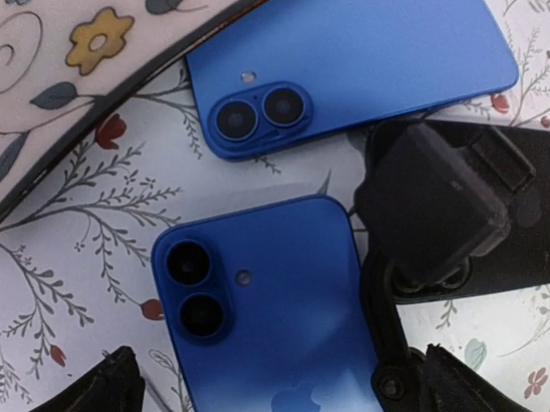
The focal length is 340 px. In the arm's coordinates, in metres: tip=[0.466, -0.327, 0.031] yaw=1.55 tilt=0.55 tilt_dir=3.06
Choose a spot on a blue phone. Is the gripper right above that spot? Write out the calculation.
Blue phone: pixel (258, 284)
Spot straight below the gripper: (279, 354)
Error right in the image ≈ -0.008 m
Error up in the image ≈ 0.025 m
Image right, in the arm's axes = (cos(yaw), sin(yaw)) = (cos(1.55), sin(1.55)) = (0.021, 1.000)
Image up, in the arm's axes = (-sin(yaw), cos(yaw)) = (-1.000, 0.021)
Move = error right × image right + error up × image up = -0.008 × (0.021, 1.000) + 0.025 × (-1.000, 0.021) = (-0.025, -0.007) m
Goal = tip + move = (0.466, -0.327) + (-0.025, -0.007) = (0.441, -0.334) m
Distance to move = √((-0.025)² + (-0.007)²) = 0.026 m
Lined up (within 0.02 m)? 0.026 ≥ 0.02, so no
